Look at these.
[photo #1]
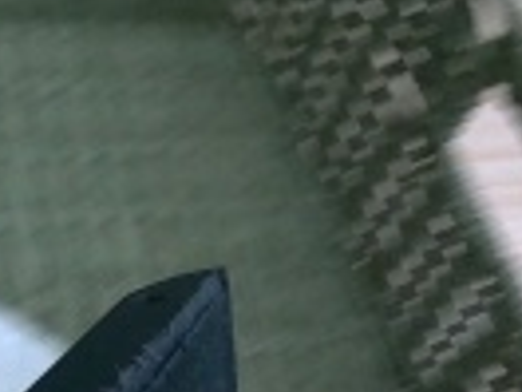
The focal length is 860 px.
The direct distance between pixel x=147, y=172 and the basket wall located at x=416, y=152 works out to 0.094 m.
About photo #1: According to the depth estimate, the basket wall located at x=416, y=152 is 0.247 m from the camera.
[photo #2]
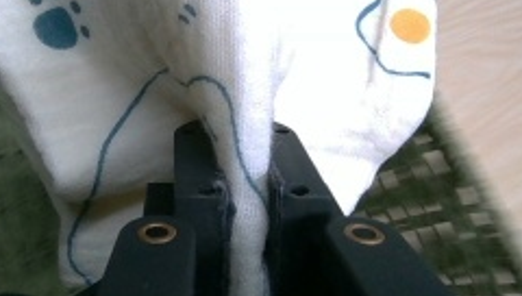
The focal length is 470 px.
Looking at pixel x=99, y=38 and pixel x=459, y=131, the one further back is pixel x=459, y=131.
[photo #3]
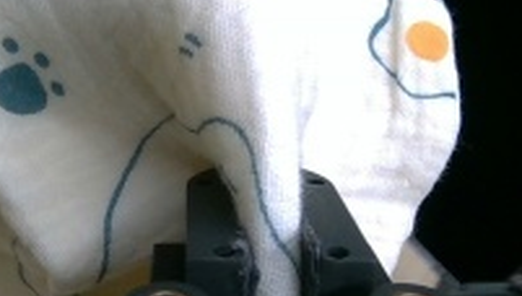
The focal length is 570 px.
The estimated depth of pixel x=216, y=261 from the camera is 0.076 m.
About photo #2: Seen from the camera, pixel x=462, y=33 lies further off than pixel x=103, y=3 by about 0.335 m.
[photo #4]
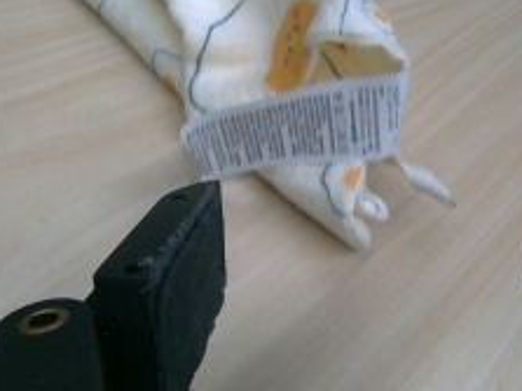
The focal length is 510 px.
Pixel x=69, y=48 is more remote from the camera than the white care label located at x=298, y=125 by 0.046 m.
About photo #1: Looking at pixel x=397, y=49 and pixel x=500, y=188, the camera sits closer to pixel x=397, y=49.
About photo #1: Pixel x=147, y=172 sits 0.296 m from the camera.
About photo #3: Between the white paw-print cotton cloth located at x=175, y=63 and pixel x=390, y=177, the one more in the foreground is the white paw-print cotton cloth located at x=175, y=63.
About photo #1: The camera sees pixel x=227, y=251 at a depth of 0.285 m.
